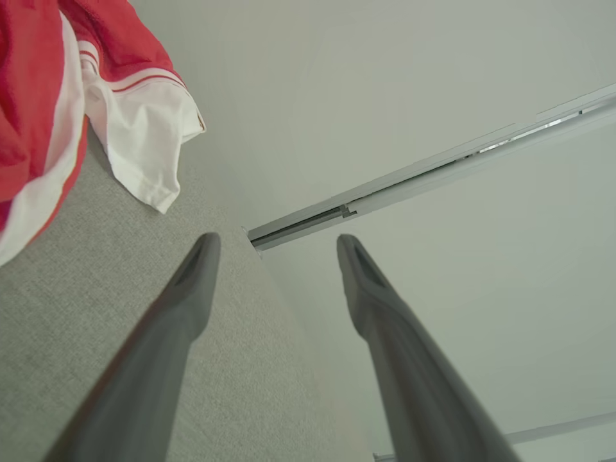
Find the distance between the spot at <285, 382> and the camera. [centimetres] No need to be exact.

38 centimetres.

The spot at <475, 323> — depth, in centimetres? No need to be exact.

90 centimetres.

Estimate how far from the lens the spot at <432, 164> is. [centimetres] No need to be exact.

70 centimetres.

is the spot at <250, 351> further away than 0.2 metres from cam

Yes.

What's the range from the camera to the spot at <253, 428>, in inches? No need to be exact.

11 inches.

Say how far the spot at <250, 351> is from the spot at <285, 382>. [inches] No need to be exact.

3 inches.

